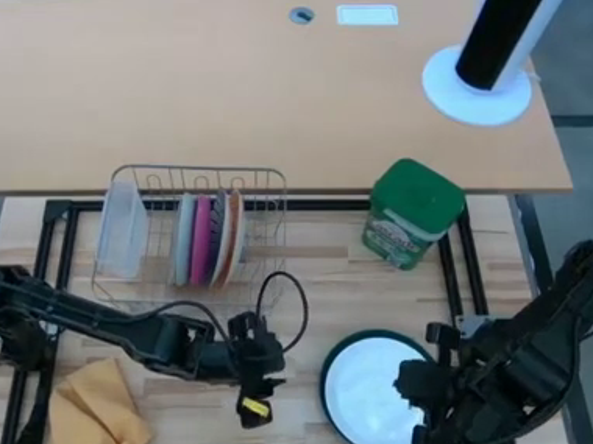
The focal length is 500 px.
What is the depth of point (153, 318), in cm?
67.4
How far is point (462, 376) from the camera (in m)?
0.653
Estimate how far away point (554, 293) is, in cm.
75.9
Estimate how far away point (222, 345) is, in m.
0.650
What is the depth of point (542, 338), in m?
0.563
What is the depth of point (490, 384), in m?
0.581
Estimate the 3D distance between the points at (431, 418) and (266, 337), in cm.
25.9
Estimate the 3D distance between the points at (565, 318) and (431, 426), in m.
0.220
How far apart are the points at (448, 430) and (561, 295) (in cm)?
33.5
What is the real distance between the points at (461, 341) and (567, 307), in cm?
16.2
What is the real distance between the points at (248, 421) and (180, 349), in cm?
16.9
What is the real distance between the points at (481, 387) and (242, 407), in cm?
34.5
